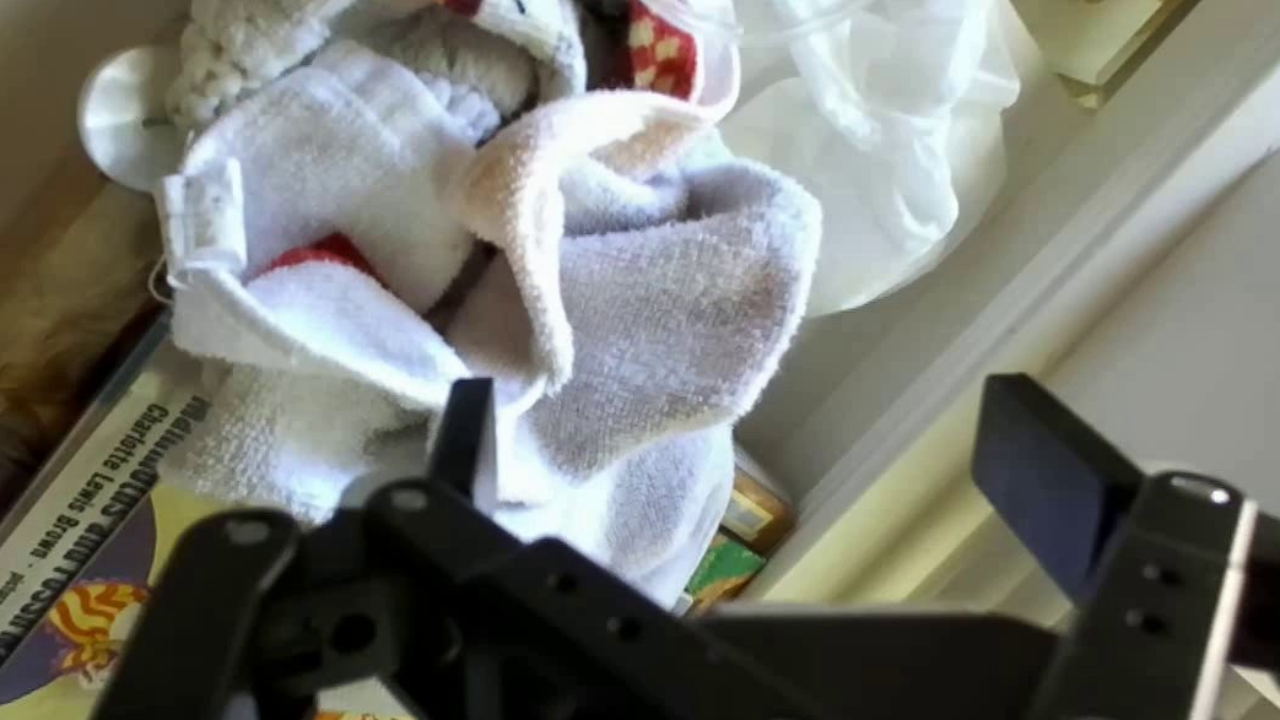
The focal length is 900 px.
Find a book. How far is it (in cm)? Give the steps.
Pixel: (150, 407)
Endpoints: (8, 516), (76, 571)
Apparent size = √((76 - 8)² + (571 - 516)²) = 87 px
Actual size ≈ 2.5 cm
Depth = focal length × actual size / apparent size = 900 × 2.5 / 87 = 25.9 cm
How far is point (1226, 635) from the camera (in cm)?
8.5
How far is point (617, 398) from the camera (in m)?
0.225
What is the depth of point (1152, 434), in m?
0.335
